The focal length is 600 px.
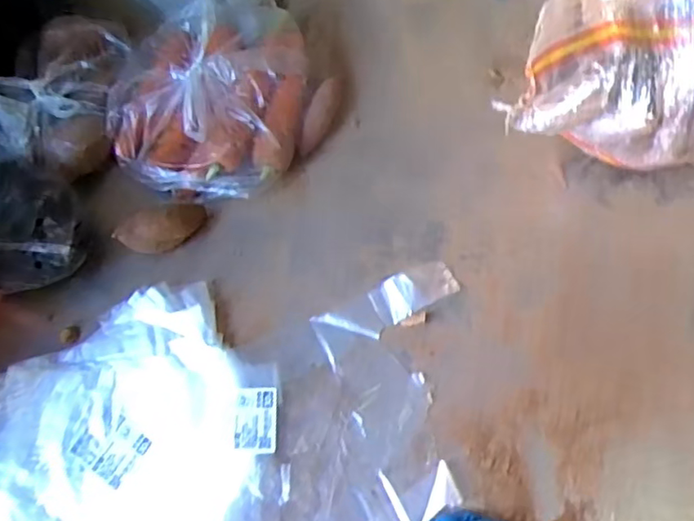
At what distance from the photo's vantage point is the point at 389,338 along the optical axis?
1.897 feet

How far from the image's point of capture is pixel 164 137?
648mm

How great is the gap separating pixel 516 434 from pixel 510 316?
11.1cm

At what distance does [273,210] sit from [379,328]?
0.17 meters

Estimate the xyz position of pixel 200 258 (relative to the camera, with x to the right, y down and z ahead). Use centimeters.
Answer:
(-15.3, -0.2, 62.2)

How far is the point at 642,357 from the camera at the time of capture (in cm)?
55.4

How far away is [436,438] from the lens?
0.54 meters

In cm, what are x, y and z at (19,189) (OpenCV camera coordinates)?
(-31.4, -6.8, 57.1)

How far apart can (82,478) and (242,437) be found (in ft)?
0.49

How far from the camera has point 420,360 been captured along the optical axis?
0.57 m

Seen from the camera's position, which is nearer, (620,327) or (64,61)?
(620,327)

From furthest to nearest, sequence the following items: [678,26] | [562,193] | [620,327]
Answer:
[562,193] > [620,327] > [678,26]

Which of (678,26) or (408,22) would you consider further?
(408,22)

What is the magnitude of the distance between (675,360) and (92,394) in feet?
1.79

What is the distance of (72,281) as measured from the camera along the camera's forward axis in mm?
612

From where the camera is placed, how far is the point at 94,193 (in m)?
0.64

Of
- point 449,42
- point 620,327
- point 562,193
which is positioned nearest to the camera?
point 620,327

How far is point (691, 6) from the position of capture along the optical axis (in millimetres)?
486

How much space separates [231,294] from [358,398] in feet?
0.54

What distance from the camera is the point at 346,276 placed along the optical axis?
23.87 inches

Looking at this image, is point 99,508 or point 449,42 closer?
point 99,508

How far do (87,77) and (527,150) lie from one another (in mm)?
490

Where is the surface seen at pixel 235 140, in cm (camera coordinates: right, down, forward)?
(-11.4, -12.2, 60.9)
